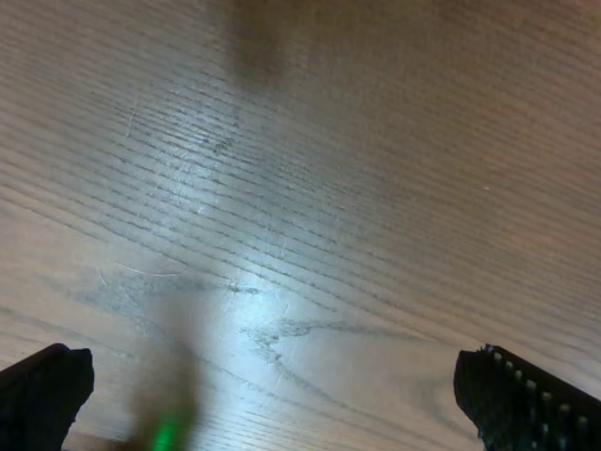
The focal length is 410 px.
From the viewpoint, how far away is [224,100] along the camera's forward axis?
18.6 centimetres

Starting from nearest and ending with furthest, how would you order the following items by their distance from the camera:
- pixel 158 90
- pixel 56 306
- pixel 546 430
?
pixel 546 430
pixel 158 90
pixel 56 306

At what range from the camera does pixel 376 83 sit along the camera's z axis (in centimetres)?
18.6

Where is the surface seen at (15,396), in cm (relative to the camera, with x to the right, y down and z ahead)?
(-5.3, 3.2, 7.2)

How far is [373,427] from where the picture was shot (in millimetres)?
287

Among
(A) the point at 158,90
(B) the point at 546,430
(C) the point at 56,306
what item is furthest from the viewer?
(C) the point at 56,306

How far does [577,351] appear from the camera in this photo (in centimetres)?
26.2

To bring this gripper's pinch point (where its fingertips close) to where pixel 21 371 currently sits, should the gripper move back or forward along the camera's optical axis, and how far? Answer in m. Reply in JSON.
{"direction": "back", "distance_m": 0.019}

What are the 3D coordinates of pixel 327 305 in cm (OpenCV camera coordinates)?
(1.5, 4.6, 23.9)

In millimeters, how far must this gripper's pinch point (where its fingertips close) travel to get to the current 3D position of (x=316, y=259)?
132

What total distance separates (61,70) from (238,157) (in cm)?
8.8

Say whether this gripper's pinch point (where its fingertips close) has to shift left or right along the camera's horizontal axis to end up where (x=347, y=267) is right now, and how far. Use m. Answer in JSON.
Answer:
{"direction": "right", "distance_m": 0.032}

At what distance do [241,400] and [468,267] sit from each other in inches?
6.64

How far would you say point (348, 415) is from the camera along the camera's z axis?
281mm

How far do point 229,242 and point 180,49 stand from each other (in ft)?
0.320

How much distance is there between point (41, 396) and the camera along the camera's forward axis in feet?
0.265

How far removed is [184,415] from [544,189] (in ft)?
0.855

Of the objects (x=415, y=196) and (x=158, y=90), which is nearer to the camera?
(x=158, y=90)

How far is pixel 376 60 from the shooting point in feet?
0.595

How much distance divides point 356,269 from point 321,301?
28 millimetres

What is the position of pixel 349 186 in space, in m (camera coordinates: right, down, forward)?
(0.024, -0.020, 0.207)

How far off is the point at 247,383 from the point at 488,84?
0.722 ft

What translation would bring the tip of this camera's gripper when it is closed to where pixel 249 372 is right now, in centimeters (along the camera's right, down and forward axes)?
(-2.7, 6.1, 16.5)

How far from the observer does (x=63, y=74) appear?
0.177 metres

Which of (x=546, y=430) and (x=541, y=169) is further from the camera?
(x=541, y=169)

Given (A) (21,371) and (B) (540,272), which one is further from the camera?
(B) (540,272)

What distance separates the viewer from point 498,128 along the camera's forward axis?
197mm
